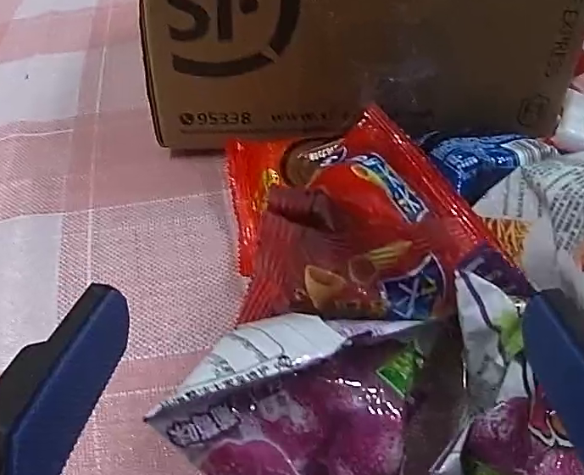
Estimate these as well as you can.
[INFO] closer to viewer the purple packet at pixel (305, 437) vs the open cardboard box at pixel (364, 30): the purple packet
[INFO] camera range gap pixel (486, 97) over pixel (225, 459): 171 mm
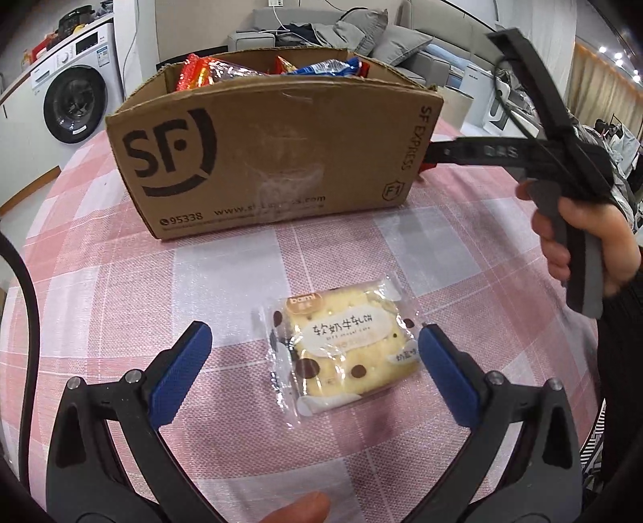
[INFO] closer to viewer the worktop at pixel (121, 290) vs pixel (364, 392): pixel (364, 392)
